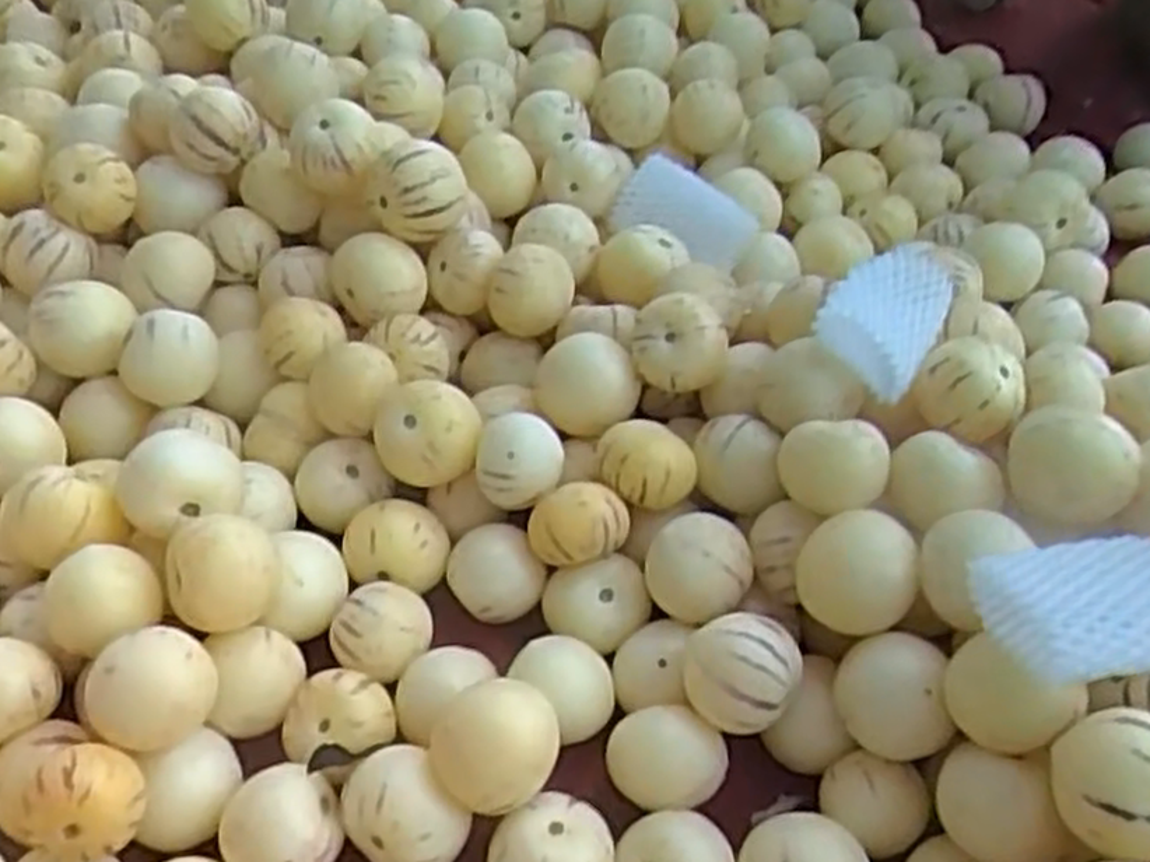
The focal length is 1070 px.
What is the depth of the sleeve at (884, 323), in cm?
50.9
